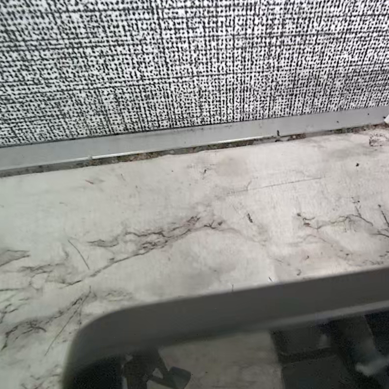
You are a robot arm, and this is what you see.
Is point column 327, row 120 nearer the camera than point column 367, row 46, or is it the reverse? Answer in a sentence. Weighing point column 327, row 120 against point column 367, row 46 for camera distance, the nearer is point column 367, row 46.
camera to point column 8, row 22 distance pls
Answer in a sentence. The scene depth at point column 8, row 22 is 0.257 m.
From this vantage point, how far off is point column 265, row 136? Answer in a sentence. From the look of it, point column 265, row 136 is 0.326 m from the camera.
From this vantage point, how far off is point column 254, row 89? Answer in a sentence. The photo places point column 254, row 89 at a depth of 0.310 m.
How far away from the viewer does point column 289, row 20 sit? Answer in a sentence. Seen from the camera, point column 289, row 20 lies at a depth of 0.261 m.
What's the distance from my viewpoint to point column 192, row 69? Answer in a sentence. Point column 192, row 69 is at a depth of 0.292 m.
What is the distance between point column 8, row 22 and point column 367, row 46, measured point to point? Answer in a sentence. The actual distance between point column 8, row 22 and point column 367, row 46 is close to 0.278 m.
